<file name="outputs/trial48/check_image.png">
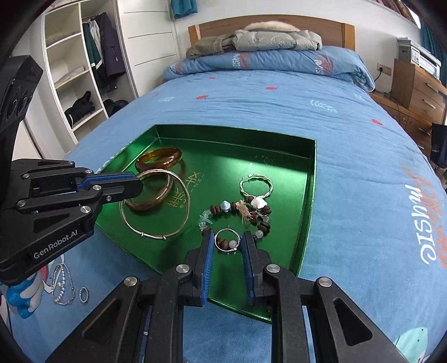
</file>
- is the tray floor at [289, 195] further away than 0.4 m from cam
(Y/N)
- N
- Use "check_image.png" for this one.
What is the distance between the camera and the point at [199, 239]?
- approximately 0.167 m
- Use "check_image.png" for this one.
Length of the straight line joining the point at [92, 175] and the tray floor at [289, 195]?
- approximately 0.201 m
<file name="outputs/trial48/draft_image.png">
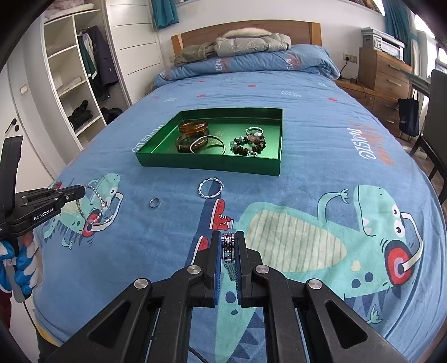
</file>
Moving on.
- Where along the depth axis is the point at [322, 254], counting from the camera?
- approximately 0.179 m
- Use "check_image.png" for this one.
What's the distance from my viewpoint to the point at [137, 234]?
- approximately 0.177 m
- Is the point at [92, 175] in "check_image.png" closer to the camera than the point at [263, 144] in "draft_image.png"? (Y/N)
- Y
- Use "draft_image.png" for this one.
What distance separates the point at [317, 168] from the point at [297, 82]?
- approximately 0.783 m
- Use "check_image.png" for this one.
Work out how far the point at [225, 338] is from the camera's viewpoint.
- approximately 0.100 m
